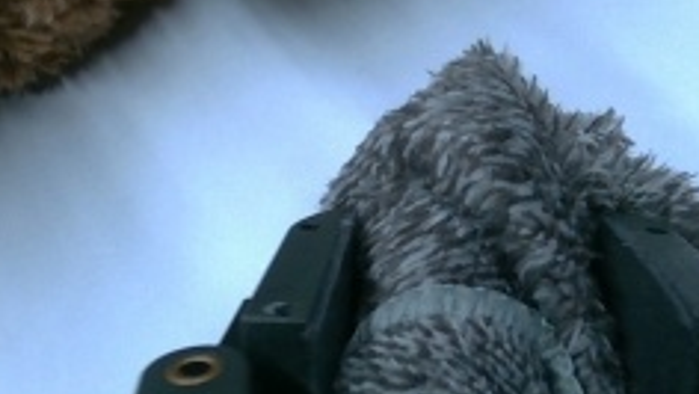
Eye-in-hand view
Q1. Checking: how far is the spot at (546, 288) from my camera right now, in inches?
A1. About 3.3 inches.

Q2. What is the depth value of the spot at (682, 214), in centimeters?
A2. The spot at (682, 214) sits about 9.7 centimeters away.

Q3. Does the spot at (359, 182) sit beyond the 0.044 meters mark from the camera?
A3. yes

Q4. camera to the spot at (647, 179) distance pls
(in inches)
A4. Its depth is about 3.9 inches.

